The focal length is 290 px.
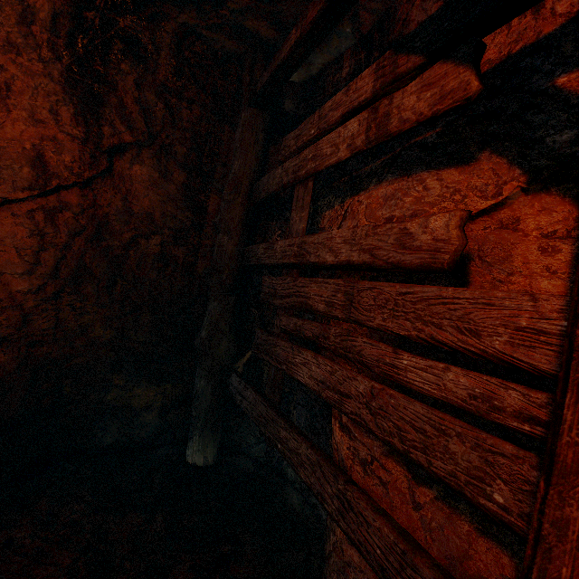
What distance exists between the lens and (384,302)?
1408 mm

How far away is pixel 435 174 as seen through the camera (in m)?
1.59

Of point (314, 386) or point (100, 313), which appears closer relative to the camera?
point (314, 386)

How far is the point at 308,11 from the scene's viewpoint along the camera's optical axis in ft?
6.98

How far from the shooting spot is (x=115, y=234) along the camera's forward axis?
297 centimetres

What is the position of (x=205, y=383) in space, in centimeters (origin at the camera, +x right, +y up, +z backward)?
(-90, -101, -312)

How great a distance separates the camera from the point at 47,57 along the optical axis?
251 cm

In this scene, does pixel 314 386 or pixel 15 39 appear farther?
pixel 15 39

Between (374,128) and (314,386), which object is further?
(314,386)

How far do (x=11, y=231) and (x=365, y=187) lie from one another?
2.83m

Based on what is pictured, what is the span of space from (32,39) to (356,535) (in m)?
4.18

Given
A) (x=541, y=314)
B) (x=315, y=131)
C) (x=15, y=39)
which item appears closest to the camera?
(x=541, y=314)

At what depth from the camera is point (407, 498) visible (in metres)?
1.37

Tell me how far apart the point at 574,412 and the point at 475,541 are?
0.95m

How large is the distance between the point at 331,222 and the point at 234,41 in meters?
2.42

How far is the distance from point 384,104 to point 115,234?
2.73 m

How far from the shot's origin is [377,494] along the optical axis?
1.44m

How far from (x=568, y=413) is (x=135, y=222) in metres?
3.45

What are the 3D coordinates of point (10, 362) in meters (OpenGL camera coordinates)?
(-2.33, -0.61, -2.42)

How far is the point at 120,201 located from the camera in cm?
295

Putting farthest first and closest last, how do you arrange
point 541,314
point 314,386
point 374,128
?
point 314,386, point 374,128, point 541,314

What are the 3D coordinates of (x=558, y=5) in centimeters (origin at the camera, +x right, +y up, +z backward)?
(122, 129, -131)

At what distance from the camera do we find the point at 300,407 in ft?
10.2
